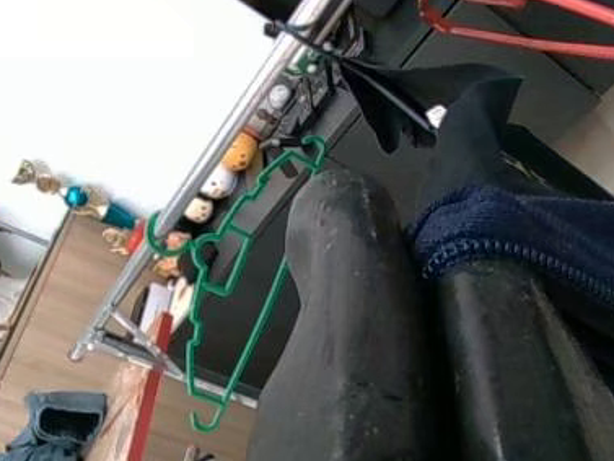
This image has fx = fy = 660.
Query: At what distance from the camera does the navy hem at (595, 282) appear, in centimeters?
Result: 8.0 cm
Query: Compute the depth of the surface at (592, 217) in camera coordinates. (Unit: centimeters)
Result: 8.7 cm
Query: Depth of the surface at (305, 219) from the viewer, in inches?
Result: 3.5 in
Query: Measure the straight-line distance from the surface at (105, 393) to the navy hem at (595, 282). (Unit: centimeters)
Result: 113.9 cm
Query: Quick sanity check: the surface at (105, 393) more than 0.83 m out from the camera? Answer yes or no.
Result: yes
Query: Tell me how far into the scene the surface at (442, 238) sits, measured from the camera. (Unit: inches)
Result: 3.0 in
